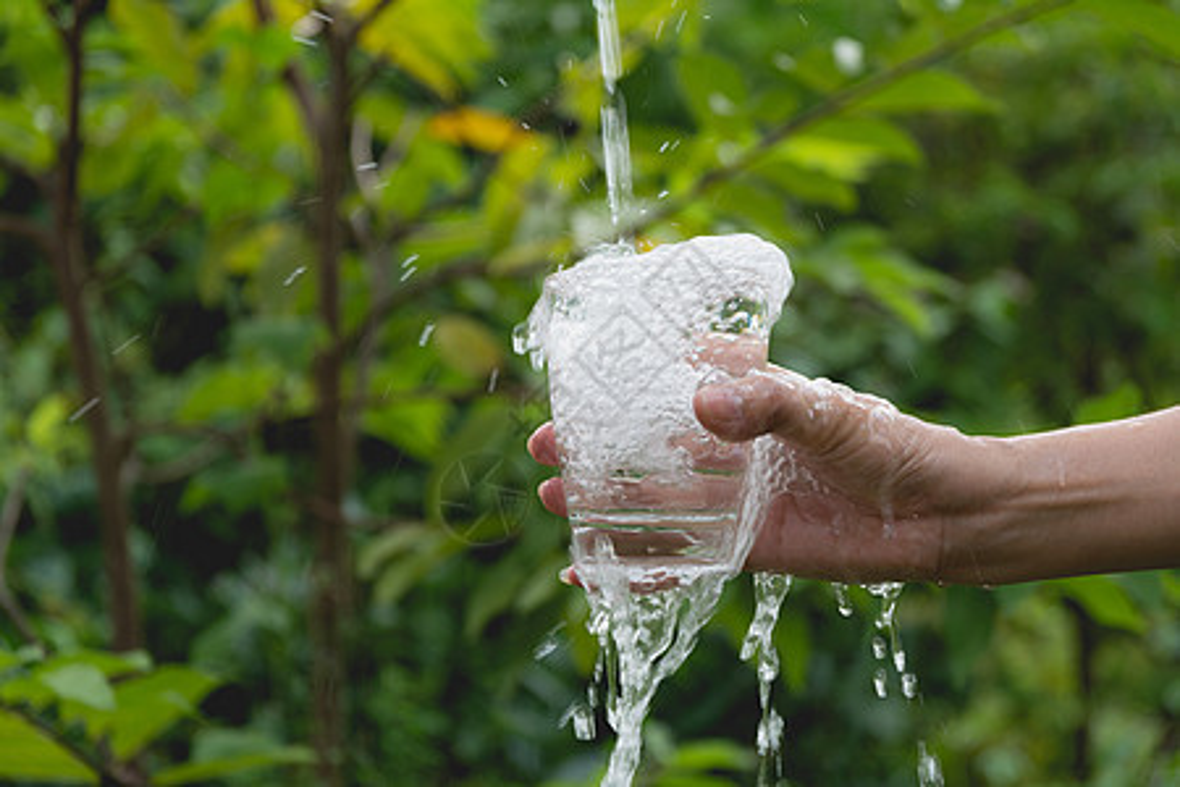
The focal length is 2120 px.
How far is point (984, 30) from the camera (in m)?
0.90
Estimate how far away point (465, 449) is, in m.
0.99
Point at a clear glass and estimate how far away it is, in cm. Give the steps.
Pixel: (649, 402)
Edges: (641, 581), (667, 247)
Apparent size = √((667 - 641)² + (581 - 247)²) = 335 px
Actual size ≈ 11.0 cm
Distance from the camera = focal length × actual size / apparent size = 2120 × 11.0 / 335 = 69.6 cm
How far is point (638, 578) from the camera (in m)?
0.72
